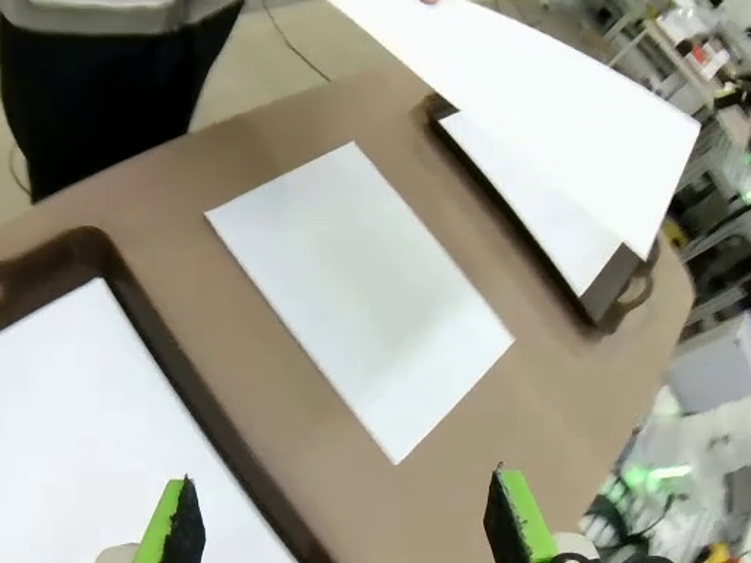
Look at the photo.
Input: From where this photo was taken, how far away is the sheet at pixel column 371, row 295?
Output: Estimated at 51.8 cm.
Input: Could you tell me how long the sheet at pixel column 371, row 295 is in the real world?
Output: It's about 29.2 cm long.
